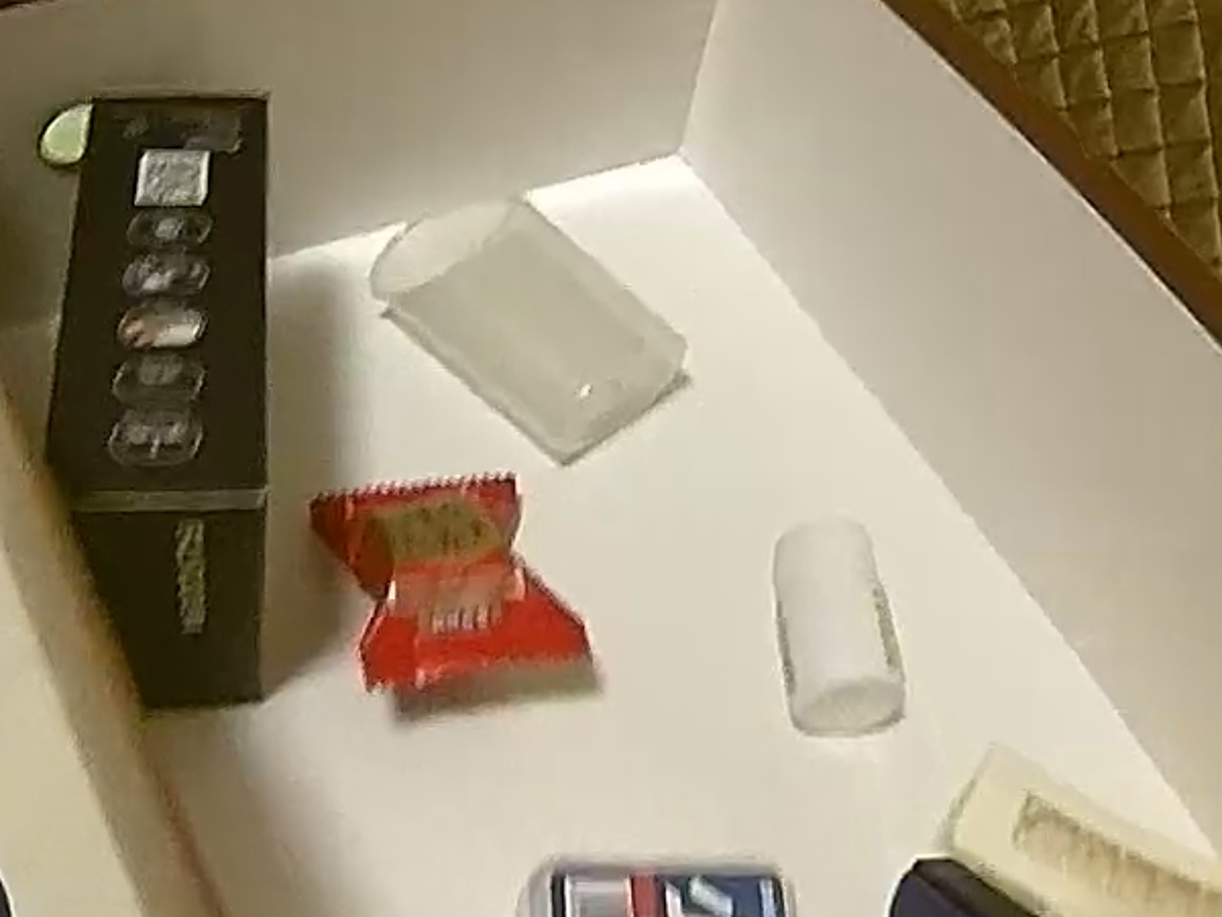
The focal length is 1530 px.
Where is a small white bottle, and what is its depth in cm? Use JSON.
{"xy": [836, 628], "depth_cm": 34.7}
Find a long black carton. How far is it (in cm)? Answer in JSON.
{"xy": [170, 359], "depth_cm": 30.1}
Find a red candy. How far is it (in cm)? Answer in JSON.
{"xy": [455, 583], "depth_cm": 33.3}
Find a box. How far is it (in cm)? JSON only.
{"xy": [903, 115], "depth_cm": 37.6}
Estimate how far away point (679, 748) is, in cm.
35.2
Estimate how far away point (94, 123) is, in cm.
34.4
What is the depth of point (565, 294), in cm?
41.8
